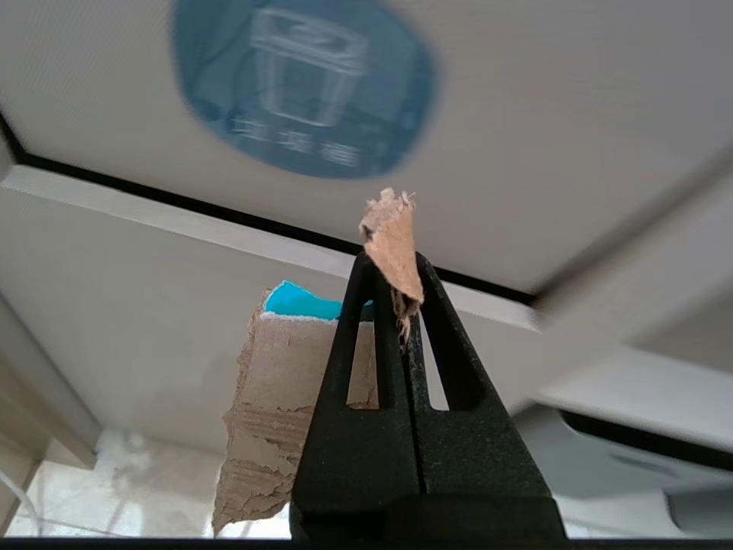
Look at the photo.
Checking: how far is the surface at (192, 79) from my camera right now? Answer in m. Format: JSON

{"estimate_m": 0.190}

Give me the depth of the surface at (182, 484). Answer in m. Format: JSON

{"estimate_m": 0.707}

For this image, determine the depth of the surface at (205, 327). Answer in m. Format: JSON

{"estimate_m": 0.355}

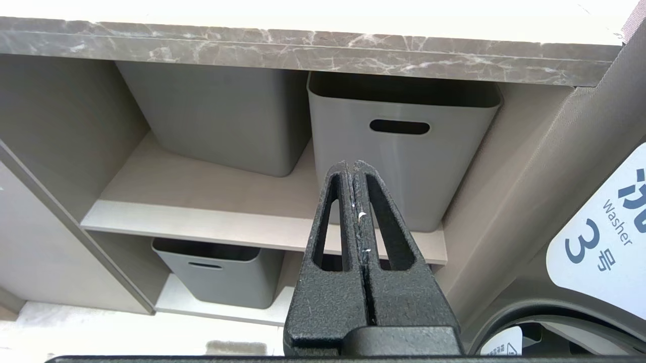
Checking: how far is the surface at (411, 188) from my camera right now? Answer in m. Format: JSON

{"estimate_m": 0.541}

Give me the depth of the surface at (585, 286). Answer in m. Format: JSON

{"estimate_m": 0.260}

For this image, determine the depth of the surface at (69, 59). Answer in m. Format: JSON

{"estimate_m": 0.602}

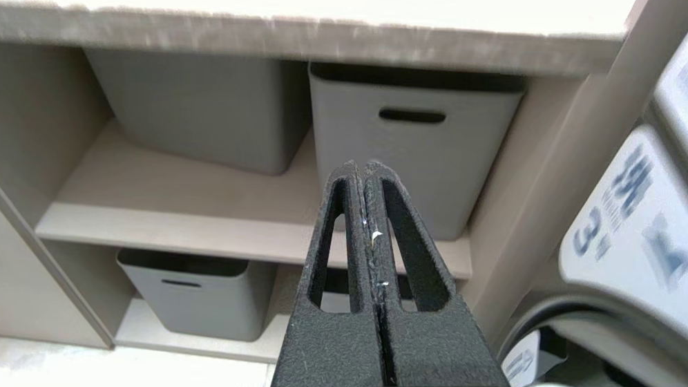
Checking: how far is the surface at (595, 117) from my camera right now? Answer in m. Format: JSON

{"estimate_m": 0.418}

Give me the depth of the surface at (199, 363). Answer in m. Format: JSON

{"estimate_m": 1.042}

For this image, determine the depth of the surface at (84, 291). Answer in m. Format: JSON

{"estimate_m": 0.891}

